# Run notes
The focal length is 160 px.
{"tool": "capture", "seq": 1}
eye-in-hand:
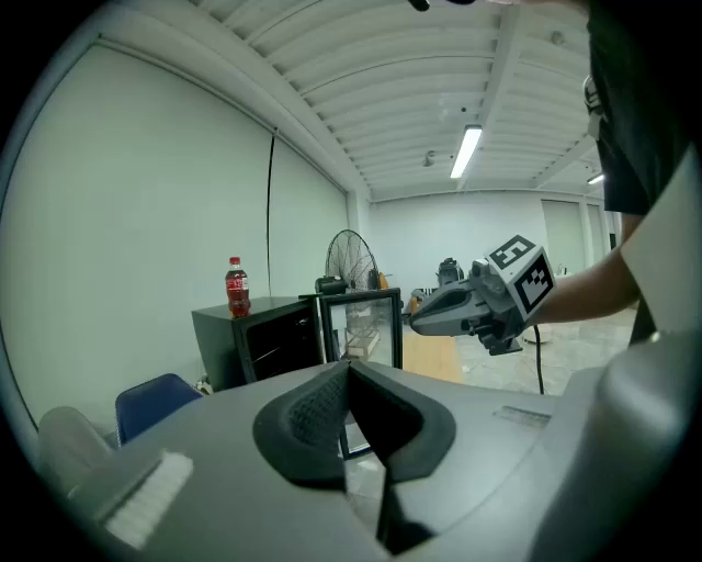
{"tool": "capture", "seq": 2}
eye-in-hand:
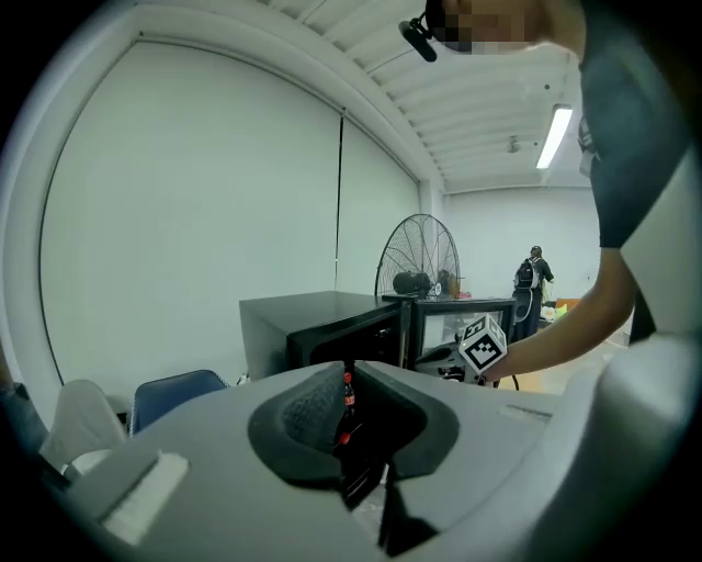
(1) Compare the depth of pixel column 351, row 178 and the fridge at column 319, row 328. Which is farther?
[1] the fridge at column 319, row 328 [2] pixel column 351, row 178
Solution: 2
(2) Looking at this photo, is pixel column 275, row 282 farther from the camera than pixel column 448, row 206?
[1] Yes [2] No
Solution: 2
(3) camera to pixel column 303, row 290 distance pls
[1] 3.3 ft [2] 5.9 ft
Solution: 1
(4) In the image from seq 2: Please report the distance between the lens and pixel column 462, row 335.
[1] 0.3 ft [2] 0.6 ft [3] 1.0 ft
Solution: 3
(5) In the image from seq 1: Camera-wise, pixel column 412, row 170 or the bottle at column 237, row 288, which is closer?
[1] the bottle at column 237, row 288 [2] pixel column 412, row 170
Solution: 1
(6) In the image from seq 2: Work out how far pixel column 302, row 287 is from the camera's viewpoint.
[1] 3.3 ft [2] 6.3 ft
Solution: 1
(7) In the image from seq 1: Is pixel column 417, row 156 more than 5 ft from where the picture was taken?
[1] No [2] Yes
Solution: 2
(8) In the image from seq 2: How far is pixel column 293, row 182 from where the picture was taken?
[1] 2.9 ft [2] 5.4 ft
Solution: 1
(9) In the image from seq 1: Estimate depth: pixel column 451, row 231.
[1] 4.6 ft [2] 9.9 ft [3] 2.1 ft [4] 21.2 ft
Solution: 2
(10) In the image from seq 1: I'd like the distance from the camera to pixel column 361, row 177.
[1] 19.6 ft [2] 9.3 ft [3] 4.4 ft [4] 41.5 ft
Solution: 2
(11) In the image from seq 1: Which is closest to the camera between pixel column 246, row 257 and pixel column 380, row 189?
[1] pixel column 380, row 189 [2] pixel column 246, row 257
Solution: 2
